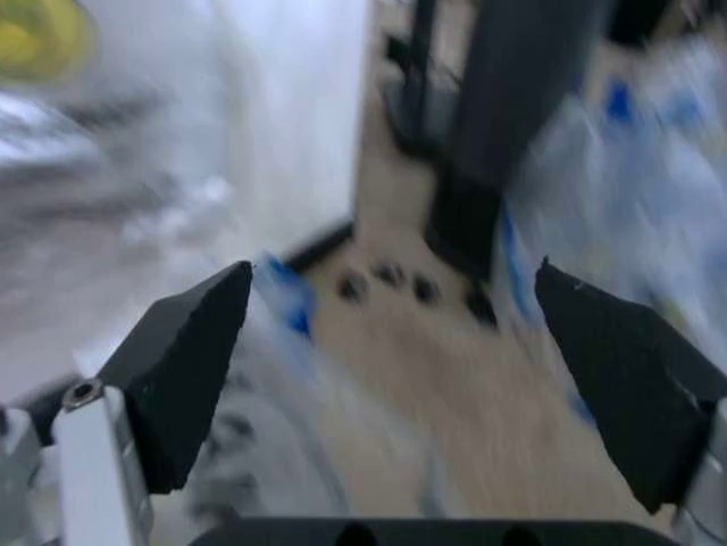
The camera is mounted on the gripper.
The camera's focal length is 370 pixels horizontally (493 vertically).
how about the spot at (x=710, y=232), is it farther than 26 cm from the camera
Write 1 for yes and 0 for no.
1
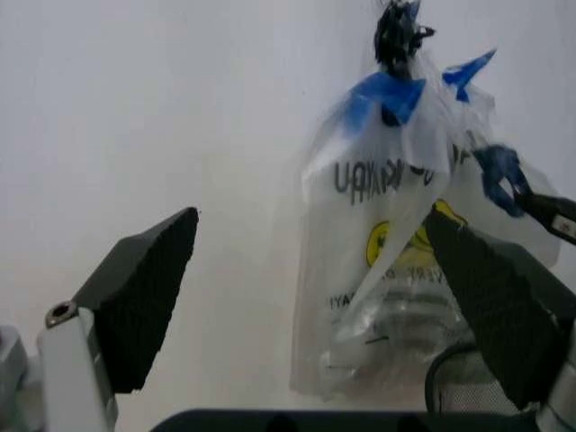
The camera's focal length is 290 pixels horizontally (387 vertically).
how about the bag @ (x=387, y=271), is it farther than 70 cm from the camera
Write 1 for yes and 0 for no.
0
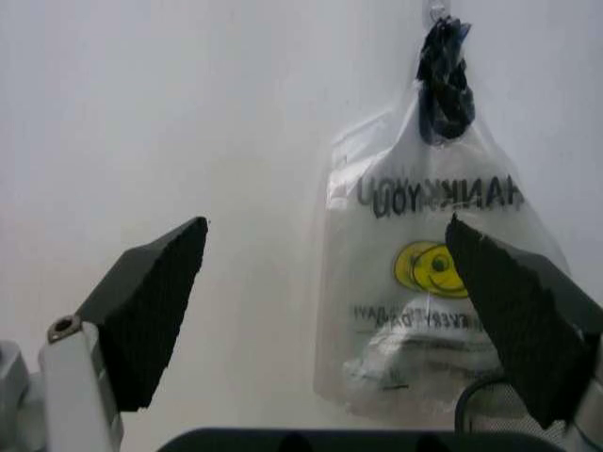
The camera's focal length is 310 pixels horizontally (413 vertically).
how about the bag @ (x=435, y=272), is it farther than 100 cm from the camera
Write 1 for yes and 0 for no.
0
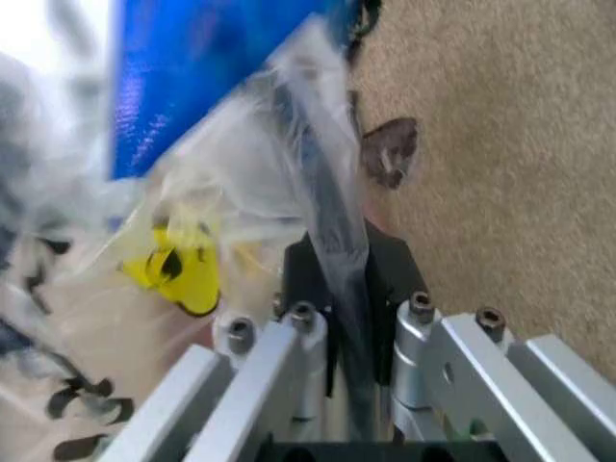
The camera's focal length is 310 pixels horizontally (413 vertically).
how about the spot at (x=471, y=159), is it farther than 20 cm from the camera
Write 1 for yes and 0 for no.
1
